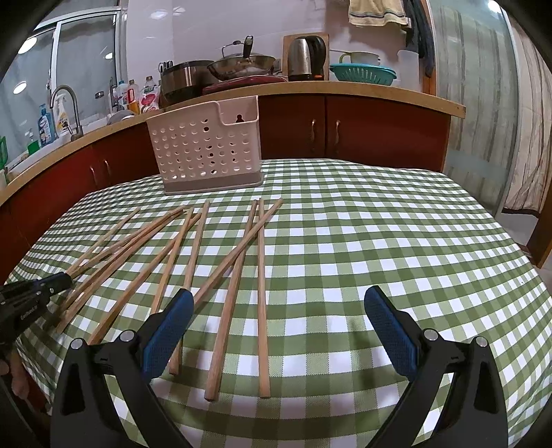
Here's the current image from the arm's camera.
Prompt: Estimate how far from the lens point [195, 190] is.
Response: ~13.3 inches

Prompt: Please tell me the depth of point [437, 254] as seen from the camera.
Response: ~7.1 inches

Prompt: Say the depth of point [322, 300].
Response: ~6.1 inches

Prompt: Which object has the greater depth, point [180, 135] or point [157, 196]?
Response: point [157, 196]

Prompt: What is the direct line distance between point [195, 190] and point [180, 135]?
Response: ~3.8 inches

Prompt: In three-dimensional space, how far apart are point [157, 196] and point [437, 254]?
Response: ~17.3 inches

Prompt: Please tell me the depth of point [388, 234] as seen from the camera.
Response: ~8.5 inches

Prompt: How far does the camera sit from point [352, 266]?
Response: ~7.2 inches

